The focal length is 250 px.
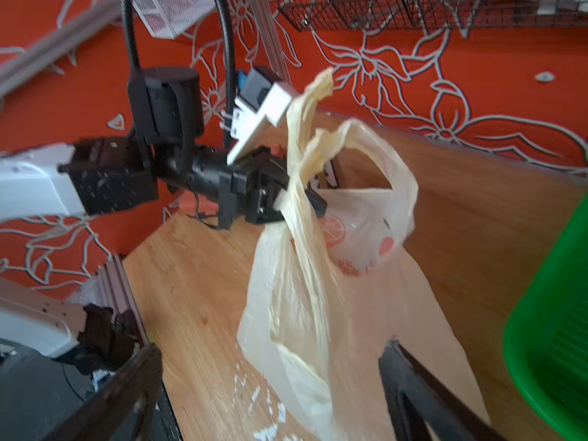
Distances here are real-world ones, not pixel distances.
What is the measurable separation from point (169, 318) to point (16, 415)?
15.12 inches

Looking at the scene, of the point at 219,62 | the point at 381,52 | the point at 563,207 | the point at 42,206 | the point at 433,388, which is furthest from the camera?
the point at 219,62

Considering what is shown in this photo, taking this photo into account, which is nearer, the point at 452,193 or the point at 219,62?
the point at 452,193

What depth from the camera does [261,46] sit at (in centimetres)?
73.7

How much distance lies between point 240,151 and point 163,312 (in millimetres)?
448

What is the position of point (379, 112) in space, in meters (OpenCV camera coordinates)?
(0.217, -0.263, 0.658)

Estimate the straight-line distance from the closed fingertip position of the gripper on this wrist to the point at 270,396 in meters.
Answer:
0.356

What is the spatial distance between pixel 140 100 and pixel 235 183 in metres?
0.112

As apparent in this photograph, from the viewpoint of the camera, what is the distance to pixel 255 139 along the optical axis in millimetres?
259

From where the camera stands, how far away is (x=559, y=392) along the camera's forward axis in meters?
0.313

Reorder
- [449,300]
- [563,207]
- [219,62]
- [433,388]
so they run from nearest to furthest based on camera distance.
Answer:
1. [433,388]
2. [449,300]
3. [563,207]
4. [219,62]

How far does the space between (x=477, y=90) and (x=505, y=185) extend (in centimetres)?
16.8

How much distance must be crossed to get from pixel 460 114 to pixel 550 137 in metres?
0.139

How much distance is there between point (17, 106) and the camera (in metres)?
0.438

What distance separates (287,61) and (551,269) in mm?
769

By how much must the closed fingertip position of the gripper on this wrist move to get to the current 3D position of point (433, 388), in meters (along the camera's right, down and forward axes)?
(0.047, -0.005, -0.022)

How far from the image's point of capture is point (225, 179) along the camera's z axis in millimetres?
242

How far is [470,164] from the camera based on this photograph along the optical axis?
0.516 metres

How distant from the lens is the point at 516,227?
1.400 feet

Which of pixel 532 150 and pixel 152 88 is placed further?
pixel 532 150

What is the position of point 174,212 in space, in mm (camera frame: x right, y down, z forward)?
(-391, -26, 770)

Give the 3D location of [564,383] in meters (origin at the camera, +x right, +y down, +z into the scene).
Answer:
(0.305, 0.173, 0.315)

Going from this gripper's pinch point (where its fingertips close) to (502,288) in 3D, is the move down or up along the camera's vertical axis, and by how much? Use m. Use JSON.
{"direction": "down", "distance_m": 0.042}

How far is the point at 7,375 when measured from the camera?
554mm

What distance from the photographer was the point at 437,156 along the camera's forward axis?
55.0 cm

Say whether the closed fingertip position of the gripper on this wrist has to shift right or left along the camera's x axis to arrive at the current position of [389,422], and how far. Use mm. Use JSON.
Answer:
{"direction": "right", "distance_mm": 77}

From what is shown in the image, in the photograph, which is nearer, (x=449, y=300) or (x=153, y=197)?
(x=153, y=197)
